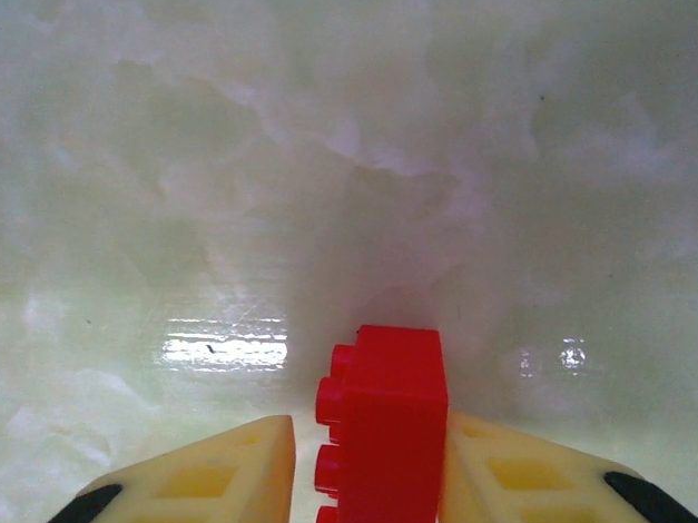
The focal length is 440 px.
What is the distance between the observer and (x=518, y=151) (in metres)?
0.092

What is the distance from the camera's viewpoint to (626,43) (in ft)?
0.278

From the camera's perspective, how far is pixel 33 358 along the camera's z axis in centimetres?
12.4

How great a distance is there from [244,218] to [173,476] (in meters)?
0.058

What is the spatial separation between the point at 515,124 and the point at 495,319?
4.4cm

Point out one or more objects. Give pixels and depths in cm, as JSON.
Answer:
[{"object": "red brick", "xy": [383, 430], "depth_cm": 7.7}]

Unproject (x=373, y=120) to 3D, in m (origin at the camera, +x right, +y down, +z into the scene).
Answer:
(0.005, -0.031, 0.095)

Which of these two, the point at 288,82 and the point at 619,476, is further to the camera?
the point at 288,82

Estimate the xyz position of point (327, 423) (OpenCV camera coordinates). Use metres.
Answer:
(-0.004, 0.032, 0.085)

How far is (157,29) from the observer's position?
97mm

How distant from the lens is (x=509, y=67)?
3.50 inches

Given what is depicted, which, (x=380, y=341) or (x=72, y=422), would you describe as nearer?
(x=380, y=341)

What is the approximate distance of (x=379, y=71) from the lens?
0.304ft

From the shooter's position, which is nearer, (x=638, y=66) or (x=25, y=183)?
(x=638, y=66)

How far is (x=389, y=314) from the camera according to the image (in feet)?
0.346

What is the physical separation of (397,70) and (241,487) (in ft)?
0.274

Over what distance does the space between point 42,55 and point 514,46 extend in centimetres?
10.8

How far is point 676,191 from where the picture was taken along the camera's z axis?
0.294 ft
